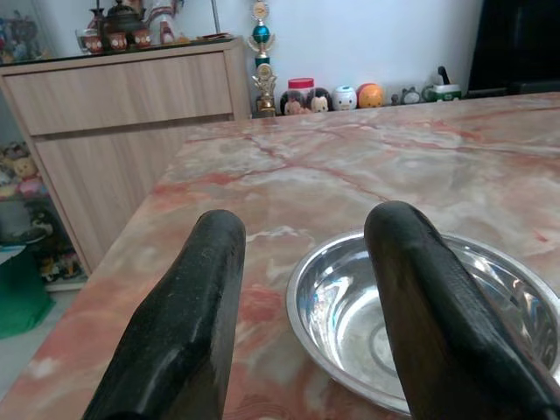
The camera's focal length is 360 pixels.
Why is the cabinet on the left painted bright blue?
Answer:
The cabinet isn't bright blue; it has a light wood-grain finish.
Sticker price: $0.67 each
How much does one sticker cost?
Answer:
$0.67
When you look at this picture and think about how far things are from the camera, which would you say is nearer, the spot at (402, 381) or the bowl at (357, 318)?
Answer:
the spot at (402, 381)
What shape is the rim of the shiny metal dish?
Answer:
Round
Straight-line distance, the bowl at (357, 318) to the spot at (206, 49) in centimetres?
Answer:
79.9 centimeters
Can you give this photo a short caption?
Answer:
Robot gripper over a marbled tabletop
